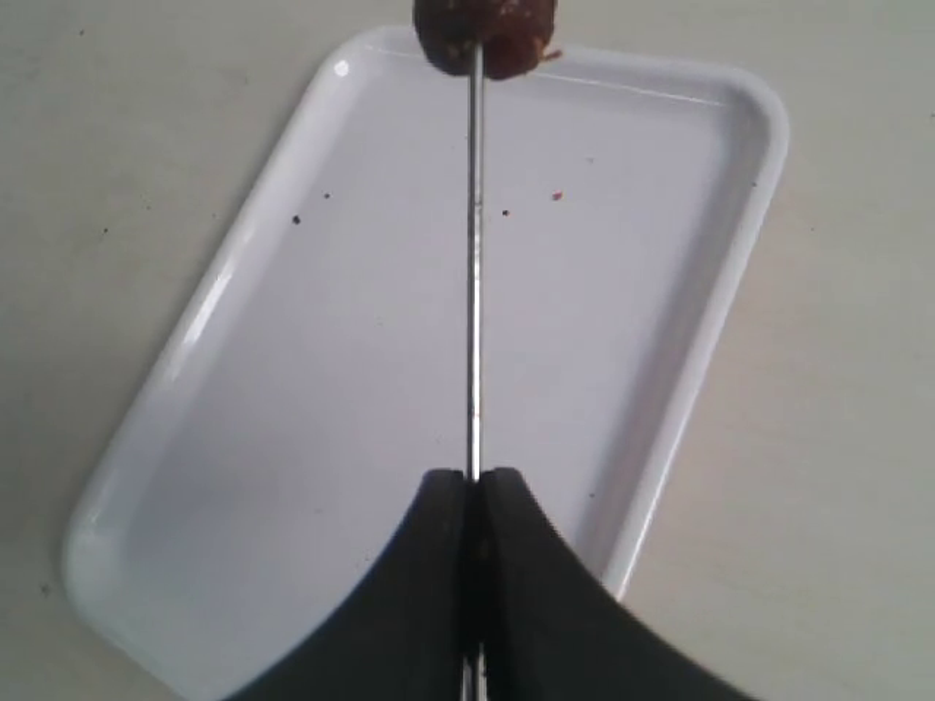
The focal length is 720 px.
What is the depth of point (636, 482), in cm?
21.1
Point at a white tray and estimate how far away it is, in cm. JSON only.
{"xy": [273, 446], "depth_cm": 25.9}
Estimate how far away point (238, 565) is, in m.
0.25
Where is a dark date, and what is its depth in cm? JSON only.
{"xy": [514, 29], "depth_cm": 10.5}
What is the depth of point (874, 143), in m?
0.23
